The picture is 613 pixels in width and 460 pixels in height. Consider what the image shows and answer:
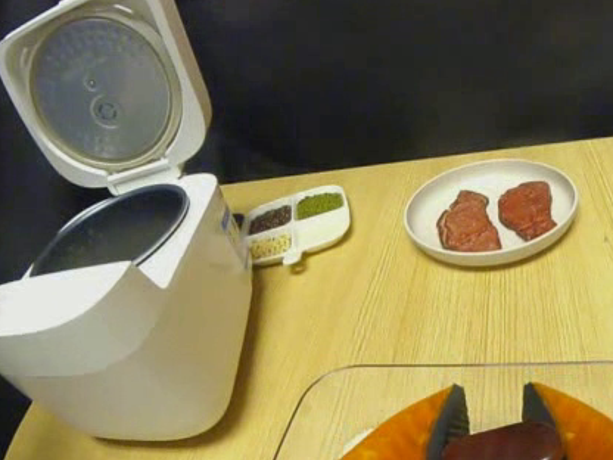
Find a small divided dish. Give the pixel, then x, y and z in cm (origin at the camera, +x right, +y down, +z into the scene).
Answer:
(295, 221), at (-1.6, -1.2, 65.5)

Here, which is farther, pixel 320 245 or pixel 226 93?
pixel 226 93

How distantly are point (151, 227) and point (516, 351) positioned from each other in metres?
0.393

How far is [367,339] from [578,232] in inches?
9.96

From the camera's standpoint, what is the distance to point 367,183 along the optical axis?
70.8 centimetres

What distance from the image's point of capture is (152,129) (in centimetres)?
50.7

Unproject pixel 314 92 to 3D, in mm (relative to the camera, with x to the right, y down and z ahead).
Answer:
(4, -275, 810)

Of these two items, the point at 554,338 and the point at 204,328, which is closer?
the point at 554,338

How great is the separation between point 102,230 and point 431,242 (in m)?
0.398

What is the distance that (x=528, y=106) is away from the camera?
26.25 inches

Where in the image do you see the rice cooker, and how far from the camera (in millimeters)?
(109, 336), 302 millimeters

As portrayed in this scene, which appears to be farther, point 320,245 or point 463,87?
point 463,87

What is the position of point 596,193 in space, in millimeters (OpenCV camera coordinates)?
(336, -45, 468)

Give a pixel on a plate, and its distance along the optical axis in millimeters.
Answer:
(414, 215), 548 millimeters

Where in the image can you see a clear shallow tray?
(338, 403)

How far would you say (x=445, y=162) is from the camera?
67.9cm

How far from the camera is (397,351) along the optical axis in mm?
396

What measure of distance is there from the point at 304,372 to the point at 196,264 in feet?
0.471

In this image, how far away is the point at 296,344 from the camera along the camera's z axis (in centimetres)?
45.5

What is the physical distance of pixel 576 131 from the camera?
2.156 ft

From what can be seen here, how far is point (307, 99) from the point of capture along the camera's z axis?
2.716 feet
